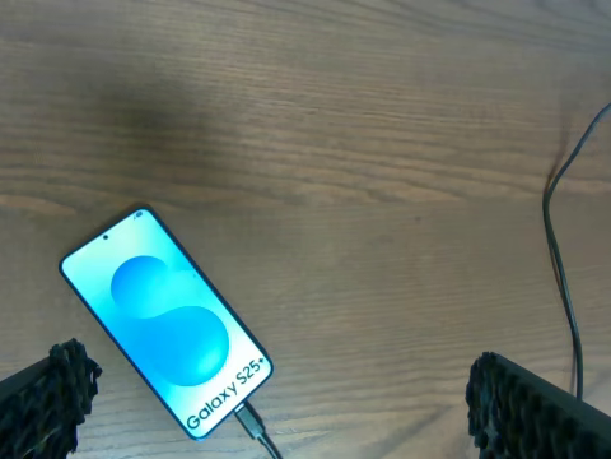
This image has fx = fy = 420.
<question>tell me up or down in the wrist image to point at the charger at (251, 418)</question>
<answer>Down</answer>
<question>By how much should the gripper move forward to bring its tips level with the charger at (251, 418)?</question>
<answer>~134 millimeters</answer>
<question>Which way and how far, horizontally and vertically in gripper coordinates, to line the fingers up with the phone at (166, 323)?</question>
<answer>Left 80 millimeters and down 114 millimeters</answer>
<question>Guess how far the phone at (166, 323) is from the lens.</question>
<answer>~289 millimeters</answer>
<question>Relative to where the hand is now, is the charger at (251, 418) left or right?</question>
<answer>Left</answer>
